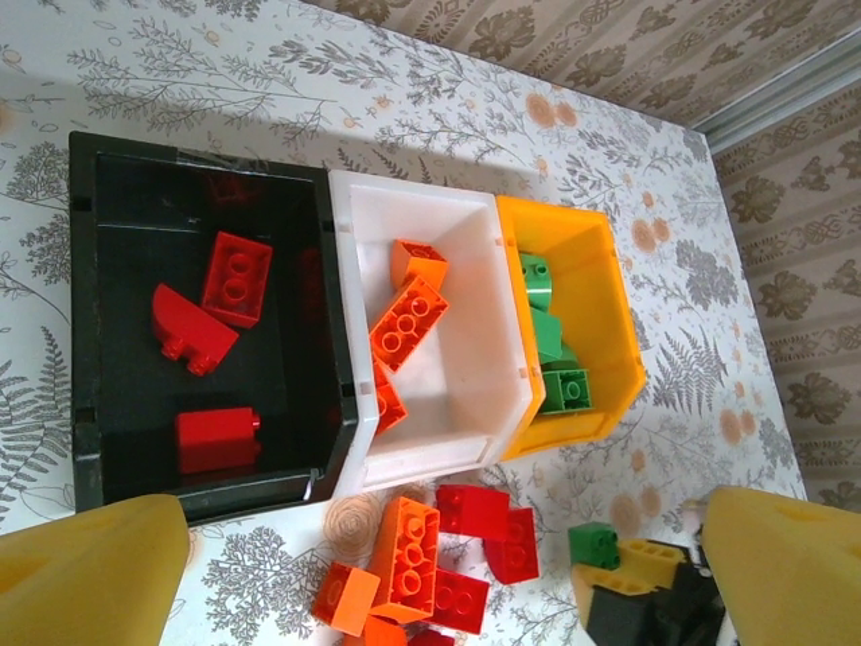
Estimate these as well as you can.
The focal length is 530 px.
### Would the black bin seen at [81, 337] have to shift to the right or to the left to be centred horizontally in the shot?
Right.

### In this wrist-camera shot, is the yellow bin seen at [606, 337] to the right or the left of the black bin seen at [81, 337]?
Right.

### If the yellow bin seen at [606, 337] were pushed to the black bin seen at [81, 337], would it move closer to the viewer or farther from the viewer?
Closer.

